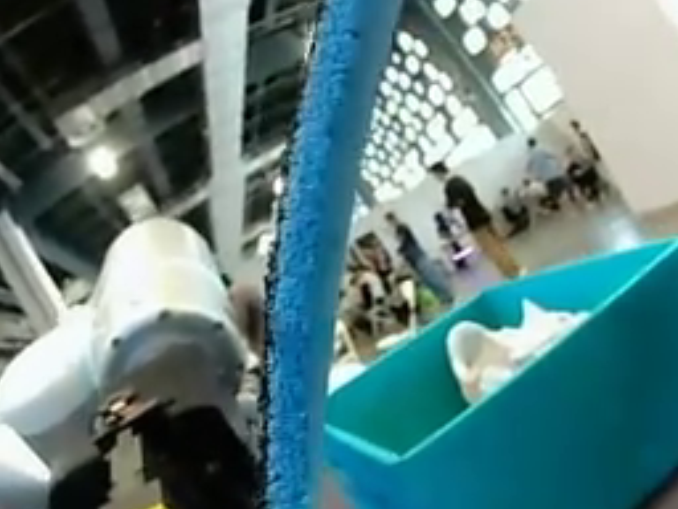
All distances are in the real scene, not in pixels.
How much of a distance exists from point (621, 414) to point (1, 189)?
734.5 cm

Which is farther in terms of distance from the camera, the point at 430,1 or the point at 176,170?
the point at 176,170

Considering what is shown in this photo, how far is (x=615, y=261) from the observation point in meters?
0.461

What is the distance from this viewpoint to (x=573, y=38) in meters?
5.336

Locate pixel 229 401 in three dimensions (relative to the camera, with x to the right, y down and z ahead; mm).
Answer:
(-60, 79, 292)

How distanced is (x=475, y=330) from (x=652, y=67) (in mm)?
5404

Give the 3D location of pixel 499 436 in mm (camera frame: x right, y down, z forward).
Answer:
(95, 101, 303)

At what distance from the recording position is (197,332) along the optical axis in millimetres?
326

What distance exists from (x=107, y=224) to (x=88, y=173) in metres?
1.253

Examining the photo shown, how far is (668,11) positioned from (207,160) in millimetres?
6164

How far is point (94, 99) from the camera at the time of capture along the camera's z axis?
6.105 metres

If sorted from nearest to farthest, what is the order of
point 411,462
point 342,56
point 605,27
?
point 342,56, point 411,462, point 605,27

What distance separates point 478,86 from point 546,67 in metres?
1.635

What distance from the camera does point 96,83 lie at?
6082 millimetres

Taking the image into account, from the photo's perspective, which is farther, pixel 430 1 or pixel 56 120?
pixel 430 1

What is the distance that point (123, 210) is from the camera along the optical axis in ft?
25.500

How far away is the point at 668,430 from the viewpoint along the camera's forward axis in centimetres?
33.7

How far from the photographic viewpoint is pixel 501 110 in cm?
730.0

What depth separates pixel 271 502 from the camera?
0.195 feet

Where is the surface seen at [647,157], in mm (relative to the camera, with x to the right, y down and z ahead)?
(3175, -1218, 5197)

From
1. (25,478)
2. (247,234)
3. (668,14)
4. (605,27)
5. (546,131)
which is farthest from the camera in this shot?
(247,234)

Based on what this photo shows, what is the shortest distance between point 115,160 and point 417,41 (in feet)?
14.726

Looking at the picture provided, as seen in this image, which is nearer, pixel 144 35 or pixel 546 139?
pixel 144 35
